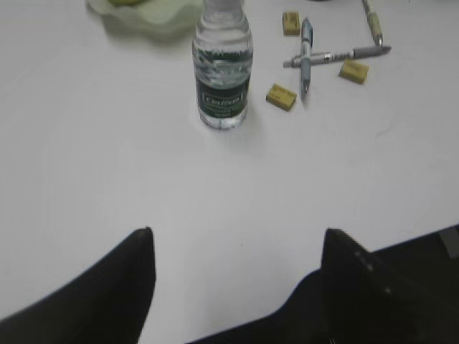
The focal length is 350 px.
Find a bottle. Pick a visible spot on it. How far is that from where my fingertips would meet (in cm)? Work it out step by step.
Where the fingertips would meet: at (237, 263), depth: about 12.0 cm
Bottle: at (222, 42), depth: about 30.7 cm
Ahead = object depth - fingertip depth = 30.7 - 12.0 = 18.7 cm
Right of the fingertips: about -0.9 cm
Down from the fingertips: about -13.6 cm
Total distance = sqrt(ahead^2 + right^2 + down^2) = sqrt(18.7^2 + (-0.9)^2 + (-13.6)^2) = 23.1 cm
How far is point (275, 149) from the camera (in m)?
0.41
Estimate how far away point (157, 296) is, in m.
0.33
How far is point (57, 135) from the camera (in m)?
0.41
